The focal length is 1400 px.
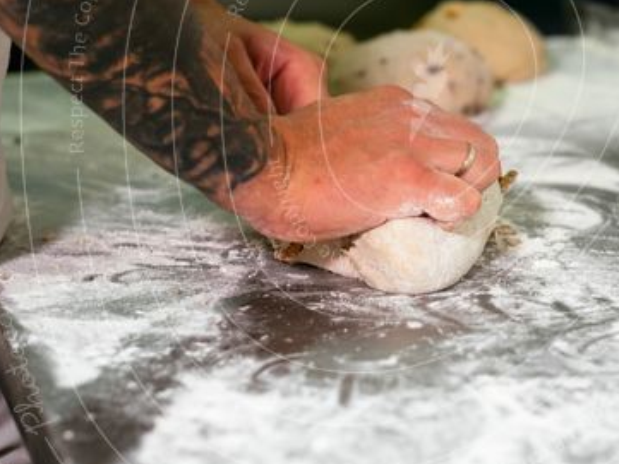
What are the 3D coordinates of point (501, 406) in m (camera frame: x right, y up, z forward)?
(0.09, -0.09, 0.68)

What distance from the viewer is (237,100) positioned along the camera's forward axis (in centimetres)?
89

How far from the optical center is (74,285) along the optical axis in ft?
2.99

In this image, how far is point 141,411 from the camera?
702 millimetres

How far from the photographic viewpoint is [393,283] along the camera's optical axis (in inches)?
33.7

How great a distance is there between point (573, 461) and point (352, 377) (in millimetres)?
143

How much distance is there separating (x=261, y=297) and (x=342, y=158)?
0.10 meters

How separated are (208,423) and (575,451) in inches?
7.0

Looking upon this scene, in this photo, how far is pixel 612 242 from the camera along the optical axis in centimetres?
93

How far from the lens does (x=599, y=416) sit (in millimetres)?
667

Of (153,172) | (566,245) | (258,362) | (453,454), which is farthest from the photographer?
(153,172)

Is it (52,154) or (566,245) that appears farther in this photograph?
(52,154)

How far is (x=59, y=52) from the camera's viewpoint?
0.82 meters

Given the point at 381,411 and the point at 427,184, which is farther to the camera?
the point at 427,184

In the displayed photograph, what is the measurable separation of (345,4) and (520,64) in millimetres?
1270

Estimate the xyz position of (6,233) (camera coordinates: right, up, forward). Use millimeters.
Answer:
(-216, 0, 1026)

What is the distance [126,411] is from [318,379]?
10cm

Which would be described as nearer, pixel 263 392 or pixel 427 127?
pixel 263 392

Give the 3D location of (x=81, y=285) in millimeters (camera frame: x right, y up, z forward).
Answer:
(-144, -33, 911)

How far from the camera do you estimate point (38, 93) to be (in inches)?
57.8

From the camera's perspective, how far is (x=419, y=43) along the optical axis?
4.26 ft

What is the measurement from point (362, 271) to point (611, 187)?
0.27 m

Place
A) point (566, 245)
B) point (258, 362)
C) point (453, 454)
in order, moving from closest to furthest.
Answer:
point (453, 454) < point (258, 362) < point (566, 245)
